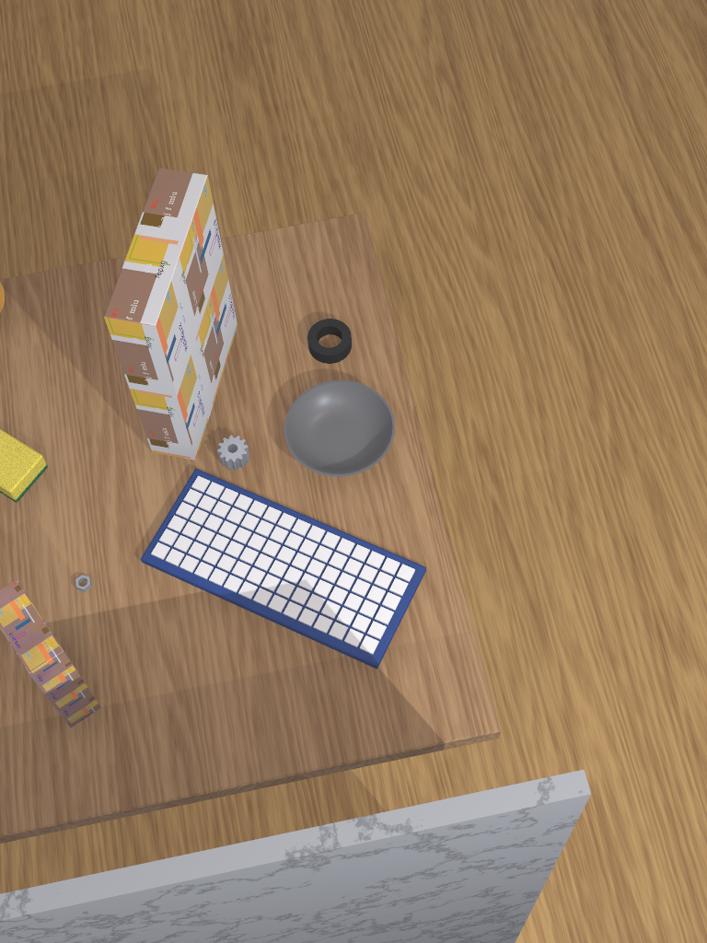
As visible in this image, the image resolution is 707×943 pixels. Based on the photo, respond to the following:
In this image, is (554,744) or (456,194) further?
(456,194)

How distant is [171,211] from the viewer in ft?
4.55

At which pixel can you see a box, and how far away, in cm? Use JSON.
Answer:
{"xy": [44, 656], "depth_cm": 127.5}

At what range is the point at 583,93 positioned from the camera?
2719mm

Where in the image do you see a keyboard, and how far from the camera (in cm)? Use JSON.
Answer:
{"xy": [285, 567], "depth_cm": 148.7}

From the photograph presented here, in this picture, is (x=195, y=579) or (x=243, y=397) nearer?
(x=195, y=579)

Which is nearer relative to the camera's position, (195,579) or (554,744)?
(195,579)

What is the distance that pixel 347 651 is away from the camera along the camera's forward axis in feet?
4.73

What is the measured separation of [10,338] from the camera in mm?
1667

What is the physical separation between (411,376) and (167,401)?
1010 millimetres

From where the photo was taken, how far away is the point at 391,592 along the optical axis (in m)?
1.47

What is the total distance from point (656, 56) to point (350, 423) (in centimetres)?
156.5

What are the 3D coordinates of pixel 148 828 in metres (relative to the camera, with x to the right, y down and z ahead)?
(-0.320, 0.557, 2.046)

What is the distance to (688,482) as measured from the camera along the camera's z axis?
2.29 metres

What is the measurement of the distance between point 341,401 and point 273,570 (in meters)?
0.24

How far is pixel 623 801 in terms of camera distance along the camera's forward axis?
6.692 ft

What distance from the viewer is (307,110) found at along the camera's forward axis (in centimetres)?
272.2

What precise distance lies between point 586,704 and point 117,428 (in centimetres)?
94.3

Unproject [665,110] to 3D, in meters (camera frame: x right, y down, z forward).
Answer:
(0.640, -0.742, 2.690)
